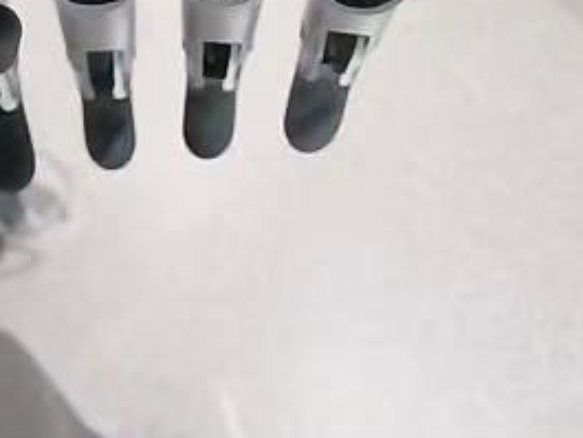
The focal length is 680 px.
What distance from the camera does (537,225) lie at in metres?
0.648

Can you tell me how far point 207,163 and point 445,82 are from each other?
0.236 meters

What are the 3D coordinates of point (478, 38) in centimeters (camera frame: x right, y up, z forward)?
(17.1, 16.9, 70.0)

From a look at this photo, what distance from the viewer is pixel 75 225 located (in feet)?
2.115

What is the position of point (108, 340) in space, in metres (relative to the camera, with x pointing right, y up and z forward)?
(-0.171, -0.115, 0.615)

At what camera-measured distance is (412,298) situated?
2.064 feet

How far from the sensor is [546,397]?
0.608 m

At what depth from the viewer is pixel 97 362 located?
0.609m

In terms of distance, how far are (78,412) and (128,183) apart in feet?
0.743

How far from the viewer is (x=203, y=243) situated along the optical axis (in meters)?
0.642

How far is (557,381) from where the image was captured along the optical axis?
2.005 ft

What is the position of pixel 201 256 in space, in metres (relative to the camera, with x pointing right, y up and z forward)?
(-0.086, -0.037, 0.639)

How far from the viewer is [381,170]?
0.663m

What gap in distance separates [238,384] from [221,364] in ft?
0.078

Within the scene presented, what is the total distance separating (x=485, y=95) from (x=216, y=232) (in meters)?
0.279

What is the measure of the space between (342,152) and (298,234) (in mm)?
90

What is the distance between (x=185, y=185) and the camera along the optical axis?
65.9 centimetres

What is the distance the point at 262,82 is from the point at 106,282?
0.828ft
